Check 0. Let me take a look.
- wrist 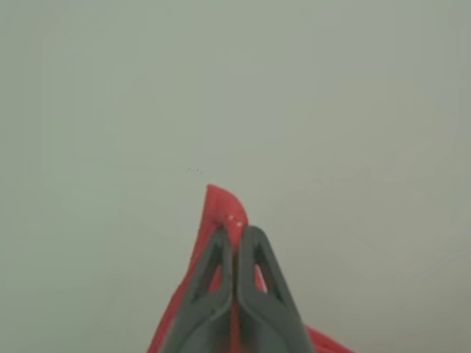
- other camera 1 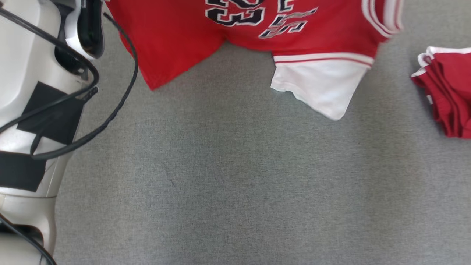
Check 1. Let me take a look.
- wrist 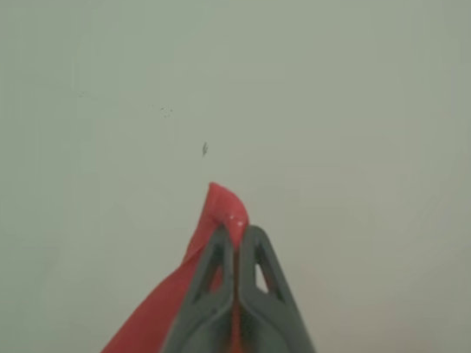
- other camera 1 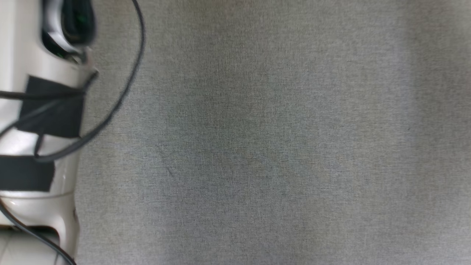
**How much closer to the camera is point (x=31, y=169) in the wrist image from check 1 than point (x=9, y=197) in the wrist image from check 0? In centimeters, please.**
6.1 cm.

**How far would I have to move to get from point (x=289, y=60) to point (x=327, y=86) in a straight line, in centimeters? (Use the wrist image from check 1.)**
About 3.6 cm.

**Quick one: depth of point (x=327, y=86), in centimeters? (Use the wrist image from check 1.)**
About 32.0 cm.

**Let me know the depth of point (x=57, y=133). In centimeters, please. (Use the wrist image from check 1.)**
About 28.1 cm.

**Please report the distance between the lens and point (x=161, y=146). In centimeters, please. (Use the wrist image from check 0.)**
About 34.0 cm.

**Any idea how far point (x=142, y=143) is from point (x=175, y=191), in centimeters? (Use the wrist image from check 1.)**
About 4.3 cm.

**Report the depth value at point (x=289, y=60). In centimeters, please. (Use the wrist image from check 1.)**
About 31.0 cm.

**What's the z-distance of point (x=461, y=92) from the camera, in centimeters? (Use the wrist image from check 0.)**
About 34.3 cm.

